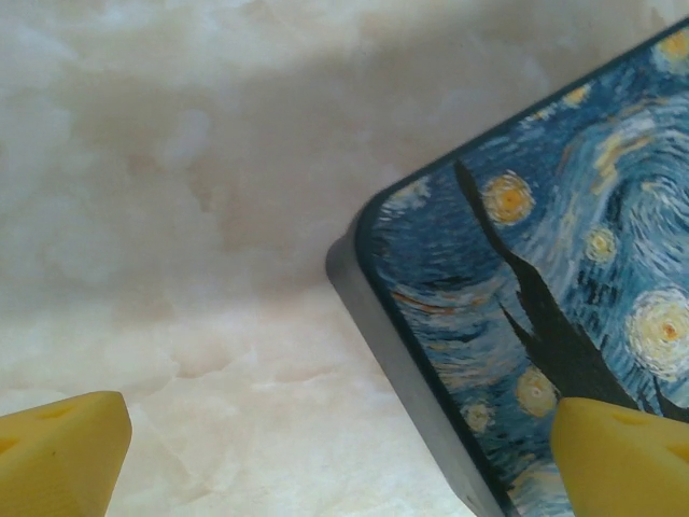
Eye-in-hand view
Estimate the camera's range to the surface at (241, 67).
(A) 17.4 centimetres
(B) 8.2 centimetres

A

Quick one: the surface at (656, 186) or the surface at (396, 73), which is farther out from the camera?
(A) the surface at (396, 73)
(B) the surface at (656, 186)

A

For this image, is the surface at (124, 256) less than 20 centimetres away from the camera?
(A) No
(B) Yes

B

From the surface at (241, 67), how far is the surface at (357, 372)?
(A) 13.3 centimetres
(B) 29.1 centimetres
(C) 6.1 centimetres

A

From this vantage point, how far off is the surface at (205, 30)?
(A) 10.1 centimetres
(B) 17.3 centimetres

B

